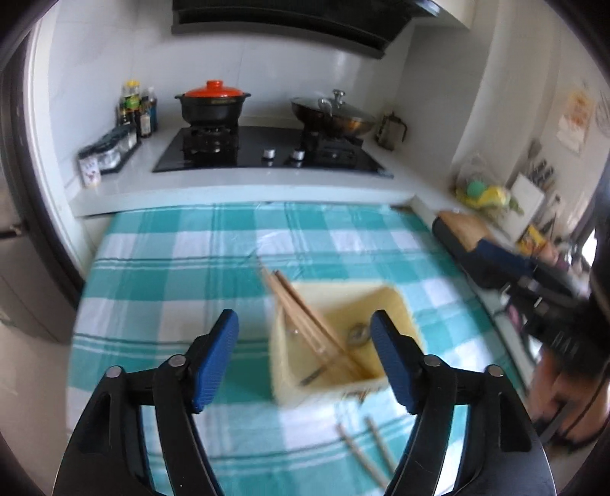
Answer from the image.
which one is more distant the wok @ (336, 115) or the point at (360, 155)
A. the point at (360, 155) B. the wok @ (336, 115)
A.
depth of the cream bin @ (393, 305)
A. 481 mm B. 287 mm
B.
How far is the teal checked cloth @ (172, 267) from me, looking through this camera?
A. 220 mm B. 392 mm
B.
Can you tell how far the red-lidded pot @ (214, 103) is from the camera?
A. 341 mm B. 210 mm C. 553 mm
C.
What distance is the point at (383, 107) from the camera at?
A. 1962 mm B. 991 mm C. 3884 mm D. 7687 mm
B.
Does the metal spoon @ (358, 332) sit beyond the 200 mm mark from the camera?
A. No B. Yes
B.
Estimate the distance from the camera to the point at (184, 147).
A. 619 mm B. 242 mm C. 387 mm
A.
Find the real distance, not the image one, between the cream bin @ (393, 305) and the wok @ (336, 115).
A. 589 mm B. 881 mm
A.
